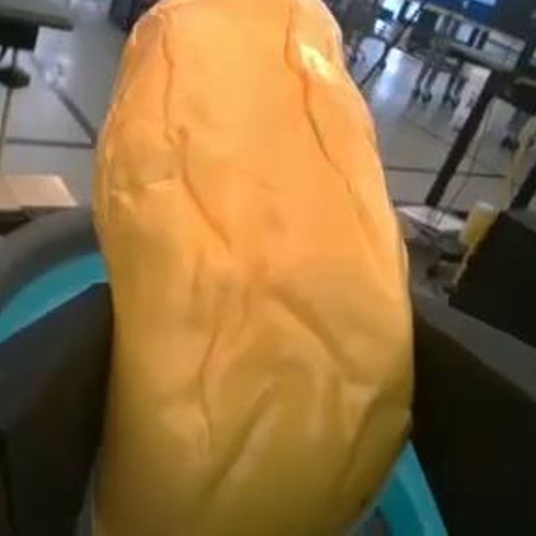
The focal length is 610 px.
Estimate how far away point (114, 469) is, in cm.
8.7
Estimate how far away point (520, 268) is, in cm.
210.0
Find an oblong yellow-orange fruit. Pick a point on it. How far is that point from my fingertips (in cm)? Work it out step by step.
Where the fingertips would meet: pixel (263, 308), depth: about 10.9 cm
Oblong yellow-orange fruit: pixel (261, 395), depth: about 8.2 cm
Ahead = object depth - fingertip depth = 8.2 - 10.9 = -2.7 cm
Right of the fingertips: about -0.3 cm
Down from the fingertips: about 0.7 cm
Total distance = sqrt(ahead^2 + right^2 + down^2) = sqrt((-2.7)^2 + (-0.3)^2 + 0.7^2) = 2.8 cm
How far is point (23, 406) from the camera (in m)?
0.064
